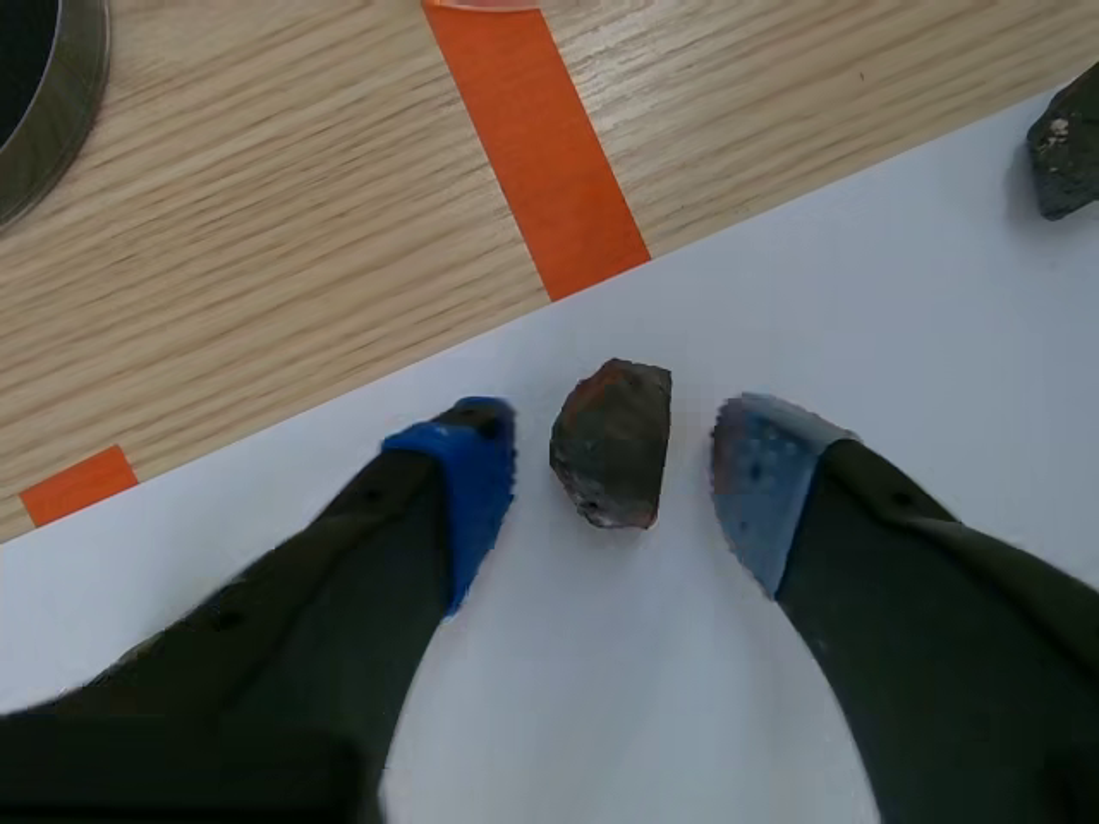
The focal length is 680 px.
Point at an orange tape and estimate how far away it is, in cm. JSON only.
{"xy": [533, 146], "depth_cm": 12.4}
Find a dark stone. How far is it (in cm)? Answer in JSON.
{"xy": [610, 443], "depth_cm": 11.2}
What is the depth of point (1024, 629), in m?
0.067
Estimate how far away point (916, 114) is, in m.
0.125
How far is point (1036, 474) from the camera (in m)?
0.123
